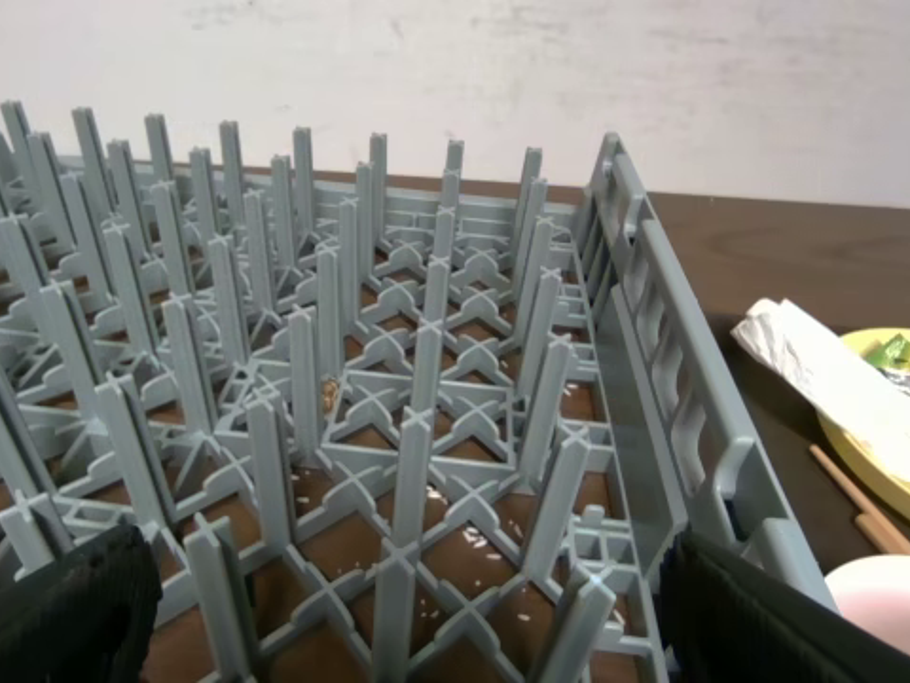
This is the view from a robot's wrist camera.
- the wooden chopstick at [886, 537] forward separation from the jaw tips along the gripper's axis (centimeters): 14.2
- fingertip-to-wooden chopstick at [886, 537] lateral offset (centimeters; positive means right): 22.0
